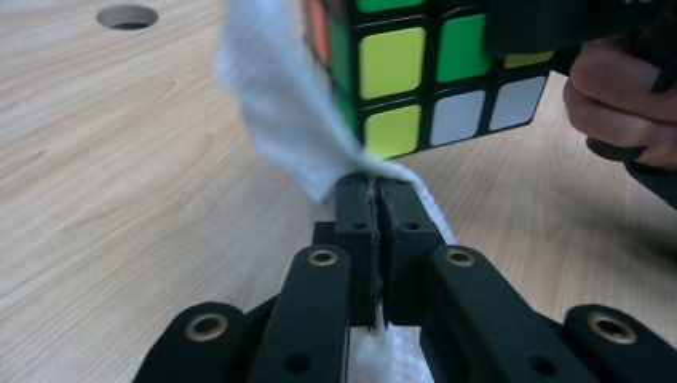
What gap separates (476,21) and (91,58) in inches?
11.80

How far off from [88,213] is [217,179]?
0.225 feet

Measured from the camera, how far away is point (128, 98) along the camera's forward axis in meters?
0.244

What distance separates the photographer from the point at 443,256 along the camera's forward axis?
72mm

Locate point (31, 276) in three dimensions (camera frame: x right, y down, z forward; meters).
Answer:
(-0.142, 0.039, 0.159)

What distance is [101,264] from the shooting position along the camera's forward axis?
6.59 inches

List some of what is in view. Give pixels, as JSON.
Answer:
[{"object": "white wipe", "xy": [280, 104]}]

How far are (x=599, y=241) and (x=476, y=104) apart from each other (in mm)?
195

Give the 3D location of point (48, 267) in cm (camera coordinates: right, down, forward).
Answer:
(-13.7, 3.6, 16.2)

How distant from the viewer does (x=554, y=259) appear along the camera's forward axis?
211 mm

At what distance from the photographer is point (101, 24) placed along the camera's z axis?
306 mm

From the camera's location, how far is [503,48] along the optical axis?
0.078 meters

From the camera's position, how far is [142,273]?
16.7 cm

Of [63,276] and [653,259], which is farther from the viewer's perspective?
[653,259]

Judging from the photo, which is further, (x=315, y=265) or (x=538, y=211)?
(x=538, y=211)

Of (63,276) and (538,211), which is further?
(538,211)

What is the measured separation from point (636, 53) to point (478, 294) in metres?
0.145

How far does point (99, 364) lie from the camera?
0.141 metres
